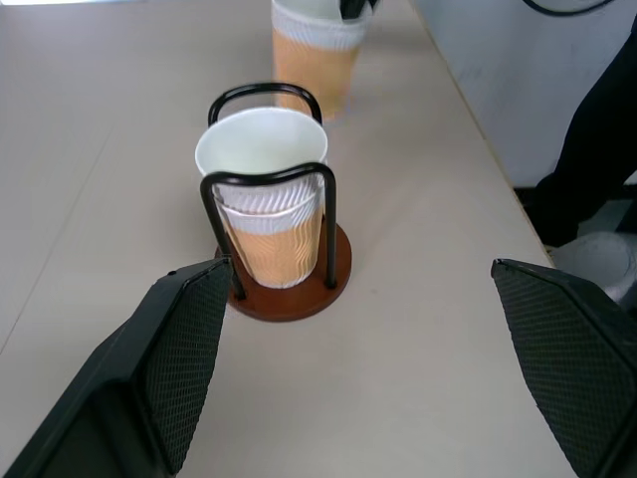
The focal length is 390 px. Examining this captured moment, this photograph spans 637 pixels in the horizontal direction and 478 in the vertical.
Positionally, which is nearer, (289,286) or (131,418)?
(131,418)

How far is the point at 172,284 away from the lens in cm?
7.7

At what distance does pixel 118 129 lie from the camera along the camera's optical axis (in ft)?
1.36

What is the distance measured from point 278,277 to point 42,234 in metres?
0.23

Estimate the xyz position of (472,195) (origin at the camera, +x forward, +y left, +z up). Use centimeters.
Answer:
(33.9, -13.2, 4.0)

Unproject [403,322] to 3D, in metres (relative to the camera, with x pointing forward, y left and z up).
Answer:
(0.265, -0.057, -0.055)

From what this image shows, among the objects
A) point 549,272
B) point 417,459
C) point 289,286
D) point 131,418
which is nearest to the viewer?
point 131,418

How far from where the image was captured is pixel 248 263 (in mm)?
256

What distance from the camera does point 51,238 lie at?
32.9 centimetres

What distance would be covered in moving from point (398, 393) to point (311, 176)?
140mm

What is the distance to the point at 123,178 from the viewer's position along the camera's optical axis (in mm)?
367

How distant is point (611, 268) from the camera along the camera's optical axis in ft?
1.39

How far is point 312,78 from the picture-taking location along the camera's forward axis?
32.8 centimetres

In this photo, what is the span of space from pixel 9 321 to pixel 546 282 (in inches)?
13.44

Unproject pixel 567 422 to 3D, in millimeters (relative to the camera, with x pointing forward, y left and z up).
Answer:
(73, -47, -34)

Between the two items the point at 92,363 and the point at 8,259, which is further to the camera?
the point at 8,259

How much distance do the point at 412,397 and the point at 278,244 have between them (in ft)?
0.40

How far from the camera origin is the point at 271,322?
267 mm

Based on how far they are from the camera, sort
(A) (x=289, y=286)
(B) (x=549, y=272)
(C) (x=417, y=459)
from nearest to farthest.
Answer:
(B) (x=549, y=272) < (C) (x=417, y=459) < (A) (x=289, y=286)

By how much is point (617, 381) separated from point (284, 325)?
0.721ft

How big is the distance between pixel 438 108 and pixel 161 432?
422 millimetres

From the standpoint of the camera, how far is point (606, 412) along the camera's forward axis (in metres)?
0.06

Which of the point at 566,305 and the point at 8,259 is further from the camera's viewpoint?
the point at 8,259
